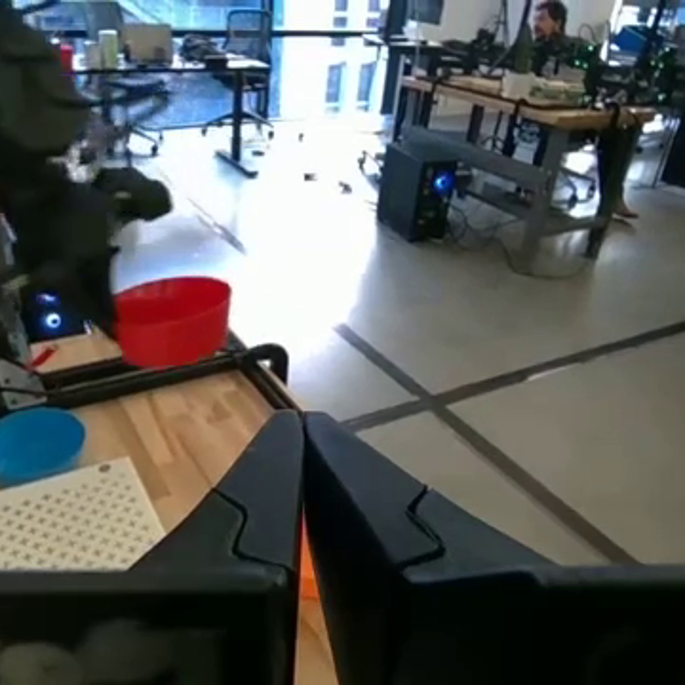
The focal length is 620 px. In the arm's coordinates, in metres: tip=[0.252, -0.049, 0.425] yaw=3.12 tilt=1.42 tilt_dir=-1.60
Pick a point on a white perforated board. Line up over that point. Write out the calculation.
White perforated board: at (71, 522)
Spot straight below the gripper: below the picture
Gap right in the picture ≈ -0.158 m
Gap up in the picture ≈ 0.271 m
Picture right, in the arm's axes = (cos(yaw), sin(yaw)) = (cos(3.12), sin(3.12)) = (-1.000, 0.022)
Picture up, in the arm's axes = (-sin(yaw), cos(yaw)) = (-0.022, -1.000)
Move = gap right × picture right + gap up × picture up = -0.158 × (-1.000, 0.022) + 0.271 × (-0.022, -1.000) = (0.152, -0.274) m
New position = tip + move = (0.252, -0.049) + (0.152, -0.274) = (0.404, -0.323) m
Length of the move = √(0.152² + (-0.274)²) = 0.313 m
Lined up already (within 0.02 m)? 0.313 ≥ 0.02, so no
